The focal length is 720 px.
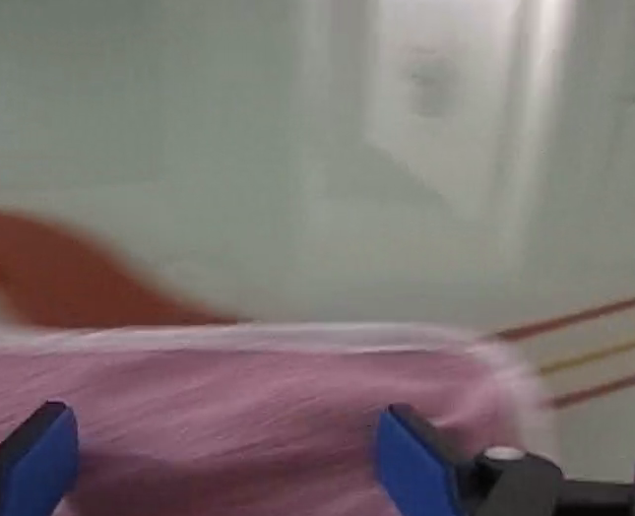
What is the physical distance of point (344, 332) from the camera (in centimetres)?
20.9

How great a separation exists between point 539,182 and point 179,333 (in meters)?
0.159

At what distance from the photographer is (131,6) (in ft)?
1.386

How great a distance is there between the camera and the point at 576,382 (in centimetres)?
20.2

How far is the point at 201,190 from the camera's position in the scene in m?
0.267

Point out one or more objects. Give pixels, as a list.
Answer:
- pale green glass table (320, 113)

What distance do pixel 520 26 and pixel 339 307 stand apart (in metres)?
0.275

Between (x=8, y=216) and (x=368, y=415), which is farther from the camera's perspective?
(x=8, y=216)

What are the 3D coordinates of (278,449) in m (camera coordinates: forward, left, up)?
(0.169, 0.009, -0.045)

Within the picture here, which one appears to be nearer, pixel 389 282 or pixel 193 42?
pixel 389 282

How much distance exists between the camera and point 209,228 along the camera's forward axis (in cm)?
25.0

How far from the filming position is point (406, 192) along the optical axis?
0.893 ft

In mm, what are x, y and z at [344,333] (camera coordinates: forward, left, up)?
(207, -8, -21)

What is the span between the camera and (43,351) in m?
0.188

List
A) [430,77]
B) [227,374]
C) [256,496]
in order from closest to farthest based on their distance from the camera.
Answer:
[256,496]
[227,374]
[430,77]

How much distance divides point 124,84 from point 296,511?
0.244 m

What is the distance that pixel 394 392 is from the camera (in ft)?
0.609

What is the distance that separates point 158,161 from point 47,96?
0.086 m
